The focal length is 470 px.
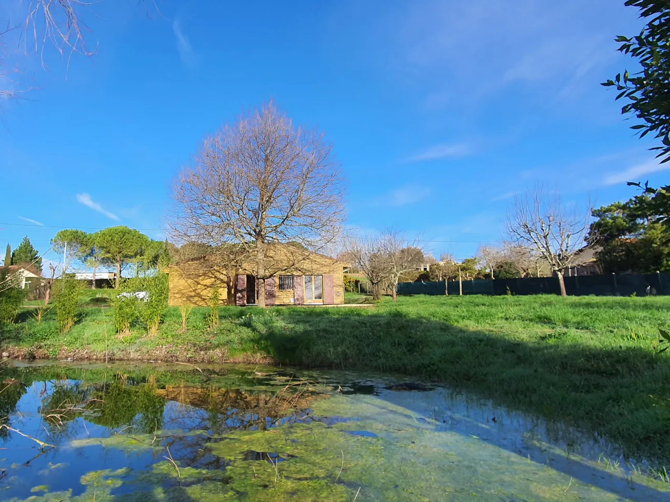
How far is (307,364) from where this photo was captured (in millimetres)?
11296

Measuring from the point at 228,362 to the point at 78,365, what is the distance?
397 cm

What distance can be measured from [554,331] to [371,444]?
7.43 metres

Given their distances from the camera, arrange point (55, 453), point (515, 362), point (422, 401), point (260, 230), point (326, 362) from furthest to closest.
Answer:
1. point (260, 230)
2. point (326, 362)
3. point (515, 362)
4. point (422, 401)
5. point (55, 453)

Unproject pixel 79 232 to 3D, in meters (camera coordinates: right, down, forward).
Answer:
(-26.27, -1.90, 45.17)

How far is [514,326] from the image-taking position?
12.5m

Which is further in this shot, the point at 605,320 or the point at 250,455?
the point at 605,320

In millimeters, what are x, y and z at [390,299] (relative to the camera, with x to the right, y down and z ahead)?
(3072, 2852, 28281)

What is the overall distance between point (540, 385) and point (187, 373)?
702 centimetres

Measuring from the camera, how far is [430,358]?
1021 centimetres

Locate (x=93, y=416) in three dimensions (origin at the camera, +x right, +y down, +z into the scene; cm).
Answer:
(-347, 238, 635)

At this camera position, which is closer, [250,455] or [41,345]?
[250,455]

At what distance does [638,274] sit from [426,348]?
18.6 m

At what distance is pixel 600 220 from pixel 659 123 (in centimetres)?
3249

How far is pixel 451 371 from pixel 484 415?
2.72 metres

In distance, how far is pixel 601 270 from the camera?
31509mm

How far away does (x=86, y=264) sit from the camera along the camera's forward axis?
2544 cm

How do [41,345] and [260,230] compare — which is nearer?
[41,345]

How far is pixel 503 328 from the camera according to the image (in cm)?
1215

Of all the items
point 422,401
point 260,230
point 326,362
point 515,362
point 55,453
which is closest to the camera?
point 55,453

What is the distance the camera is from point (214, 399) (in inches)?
300

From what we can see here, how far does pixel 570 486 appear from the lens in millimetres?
4171

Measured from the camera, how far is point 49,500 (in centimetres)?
354
